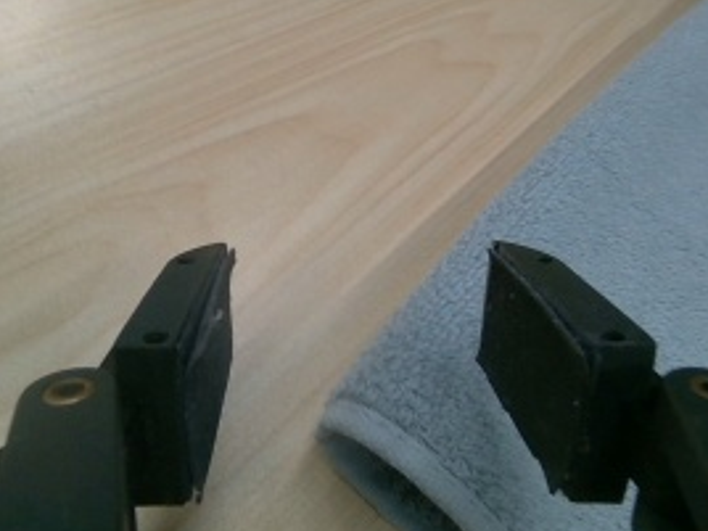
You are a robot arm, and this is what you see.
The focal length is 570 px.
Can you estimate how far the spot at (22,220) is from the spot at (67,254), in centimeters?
I'd say 1.5 cm.
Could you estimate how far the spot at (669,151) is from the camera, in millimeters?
Close to 214 mm.
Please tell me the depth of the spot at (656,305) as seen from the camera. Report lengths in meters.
Maybe 0.177 m.
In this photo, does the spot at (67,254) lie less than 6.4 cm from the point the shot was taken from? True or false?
False.
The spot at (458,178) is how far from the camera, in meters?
0.191 m, roughly.
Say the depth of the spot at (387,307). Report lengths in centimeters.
It's 15.5 cm away.
